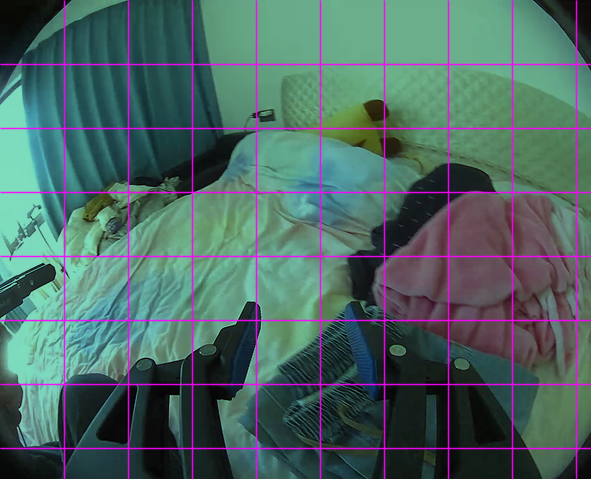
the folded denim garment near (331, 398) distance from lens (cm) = 22.8
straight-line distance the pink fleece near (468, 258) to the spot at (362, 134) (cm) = 61.0
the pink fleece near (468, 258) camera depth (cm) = 25.3
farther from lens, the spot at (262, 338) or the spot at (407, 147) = spot at (407, 147)
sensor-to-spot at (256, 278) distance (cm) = 47.6
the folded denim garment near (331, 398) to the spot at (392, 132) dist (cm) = 93.3
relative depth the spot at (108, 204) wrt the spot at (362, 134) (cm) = 29.3
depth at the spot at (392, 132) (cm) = 79.3
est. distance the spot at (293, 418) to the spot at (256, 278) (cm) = 31.0
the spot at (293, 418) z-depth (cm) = 21.0
